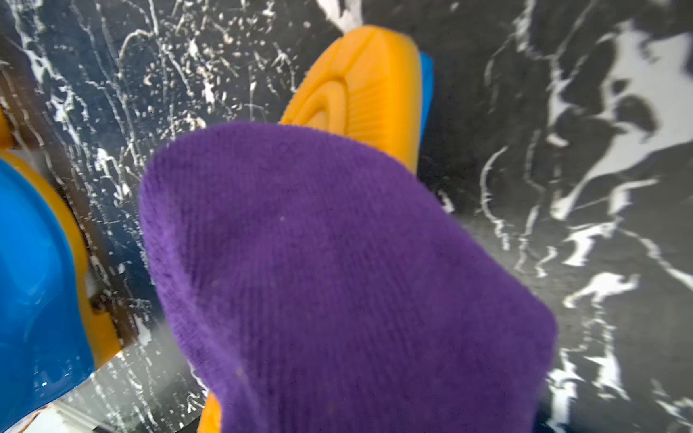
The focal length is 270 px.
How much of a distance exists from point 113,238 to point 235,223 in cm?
27.9

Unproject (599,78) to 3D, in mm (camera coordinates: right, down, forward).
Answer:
(84, -43, 96)

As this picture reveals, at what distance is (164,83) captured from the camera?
6.60 inches

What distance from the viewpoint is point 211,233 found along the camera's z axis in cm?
5.3

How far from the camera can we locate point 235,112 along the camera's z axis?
0.154 meters

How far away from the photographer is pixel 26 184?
232 mm

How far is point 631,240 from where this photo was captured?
105mm

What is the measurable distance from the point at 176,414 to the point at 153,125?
1.060 ft

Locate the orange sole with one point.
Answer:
[359,90]

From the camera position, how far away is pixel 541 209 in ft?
0.368

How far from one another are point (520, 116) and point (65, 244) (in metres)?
0.372

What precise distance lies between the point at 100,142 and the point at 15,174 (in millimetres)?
104

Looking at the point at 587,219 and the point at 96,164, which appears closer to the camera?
the point at 587,219

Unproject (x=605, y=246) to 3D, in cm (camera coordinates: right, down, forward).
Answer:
(9.8, 1.1, 10.8)

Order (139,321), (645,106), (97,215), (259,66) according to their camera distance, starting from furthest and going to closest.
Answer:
(139,321) → (97,215) → (259,66) → (645,106)

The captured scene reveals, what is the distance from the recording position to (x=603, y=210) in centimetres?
10.5

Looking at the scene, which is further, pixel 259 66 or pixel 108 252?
pixel 108 252

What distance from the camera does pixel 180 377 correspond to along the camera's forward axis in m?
0.280
